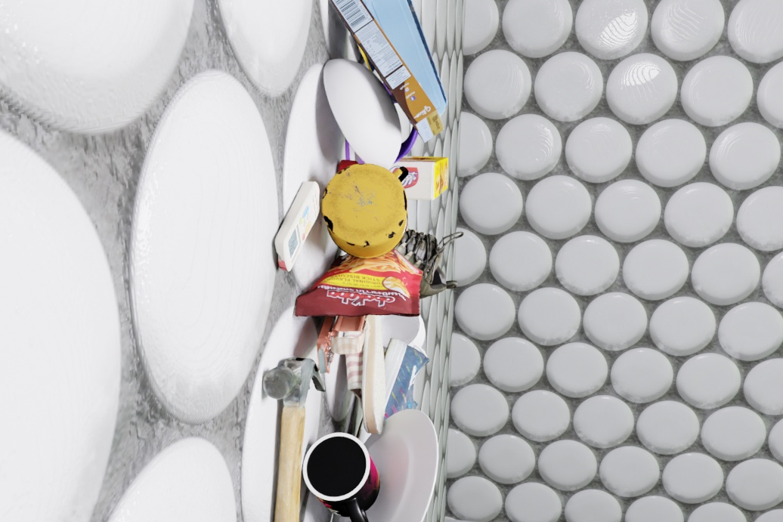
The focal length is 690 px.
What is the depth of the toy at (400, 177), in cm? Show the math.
Edge pixels: (336, 167), (403, 225)
Actual size parallel to the image plane ≈ 11.9 cm
Size in pixels = √((403 − 336)² + (225 − 167)²) = 89 px
Distance = focal length × actual size / size in pixels = 690 × 11.9 / 89 = 92.3 cm
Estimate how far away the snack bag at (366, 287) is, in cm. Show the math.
Edge pixels: (296, 299), (419, 299)
Actual size parallel to the image plane ≈ 15.1 cm
Size in pixels = 419 − 296 = 123 px
Distance = focal length × actual size / size in pixels = 690 × 15.1 / 123 = 84.7 cm
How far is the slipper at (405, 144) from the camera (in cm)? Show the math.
Edge pixels: (394, 102), (344, 154)
Actual size parallel to the image plane ≈ 11.0 cm
Size in pixels = √((394 − 344)² + (154 − 102)²) = 72 px
Distance = focal length × actual size / size in pixels = 690 × 11.0 / 72 = 105.4 cm
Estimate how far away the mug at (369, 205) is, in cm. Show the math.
Edge pixels: (364, 164), (364, 258)
Actual size parallel to the image plane ≈ 11.1 cm
Size in pixels = 258 − 164 = 94 px
Distance = focal length × actual size / size in pixels = 690 × 11.1 / 94 = 81.5 cm
